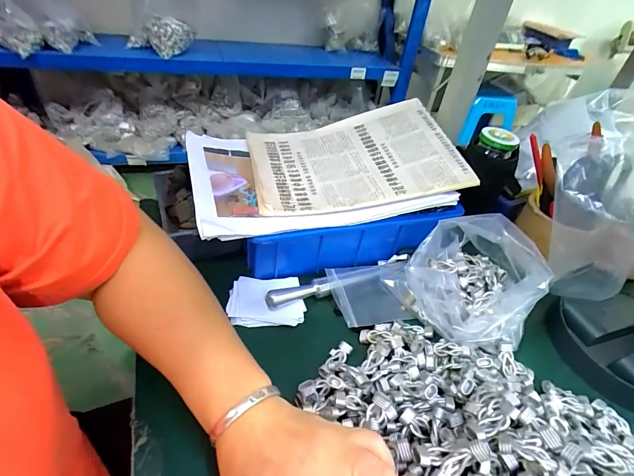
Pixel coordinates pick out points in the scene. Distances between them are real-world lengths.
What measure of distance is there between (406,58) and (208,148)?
52.98 inches

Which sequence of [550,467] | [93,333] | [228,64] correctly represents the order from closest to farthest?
1. [550,467]
2. [93,333]
3. [228,64]

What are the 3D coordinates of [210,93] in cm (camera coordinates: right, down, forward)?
(-76.5, -103.5, 257.3)

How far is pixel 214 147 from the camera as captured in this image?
1.718 ft

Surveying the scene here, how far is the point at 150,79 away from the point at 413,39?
185.0cm

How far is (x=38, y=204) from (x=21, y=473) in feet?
0.51

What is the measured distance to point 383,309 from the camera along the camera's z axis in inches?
17.54

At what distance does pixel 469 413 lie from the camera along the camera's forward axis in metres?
0.30

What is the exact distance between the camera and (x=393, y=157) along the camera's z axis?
1.596 ft

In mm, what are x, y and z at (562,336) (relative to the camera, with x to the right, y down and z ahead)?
(311, 124, 453)

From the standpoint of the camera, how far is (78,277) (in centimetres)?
24.9

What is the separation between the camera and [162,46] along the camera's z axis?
6.603 feet

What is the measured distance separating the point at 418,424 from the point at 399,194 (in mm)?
251

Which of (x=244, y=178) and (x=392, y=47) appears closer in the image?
(x=244, y=178)

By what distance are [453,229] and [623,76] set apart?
40.0 cm

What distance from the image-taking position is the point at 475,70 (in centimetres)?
44.0

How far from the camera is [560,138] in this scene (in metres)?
0.54

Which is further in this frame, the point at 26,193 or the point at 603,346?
the point at 603,346

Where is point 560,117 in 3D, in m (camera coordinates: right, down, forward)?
(0.371, -0.184, 0.546)

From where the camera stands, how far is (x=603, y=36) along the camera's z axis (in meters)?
2.12

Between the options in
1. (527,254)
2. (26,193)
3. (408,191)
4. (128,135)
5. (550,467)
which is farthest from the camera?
(128,135)

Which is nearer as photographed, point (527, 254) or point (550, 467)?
point (550, 467)

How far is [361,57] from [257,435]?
7.205 feet
